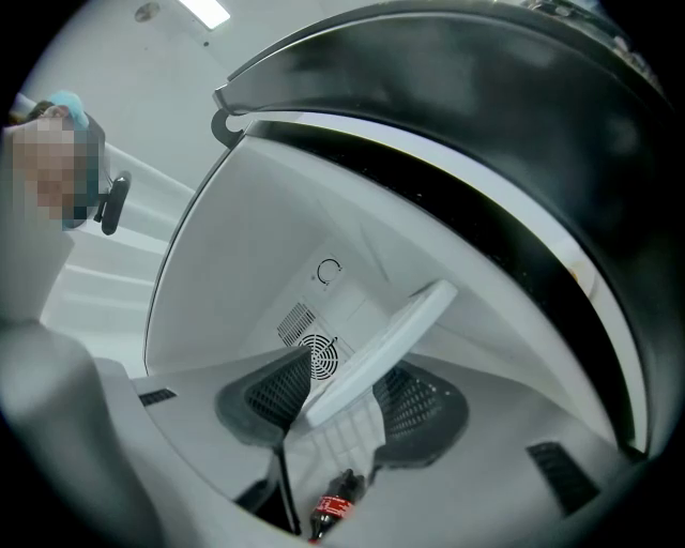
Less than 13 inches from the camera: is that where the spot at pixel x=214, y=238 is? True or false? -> true
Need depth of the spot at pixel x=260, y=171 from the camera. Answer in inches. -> It's roughly 5.5 inches from the lens.
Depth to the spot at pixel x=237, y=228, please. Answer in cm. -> 16.6 centimeters or so.
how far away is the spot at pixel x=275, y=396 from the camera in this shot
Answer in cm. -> The camera is 7.0 centimeters from the spot at pixel x=275, y=396.
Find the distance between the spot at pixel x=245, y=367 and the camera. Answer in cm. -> I'd estimate 6.7 centimeters.
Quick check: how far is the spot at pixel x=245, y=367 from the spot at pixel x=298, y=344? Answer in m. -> Around 0.227 meters, point to point.
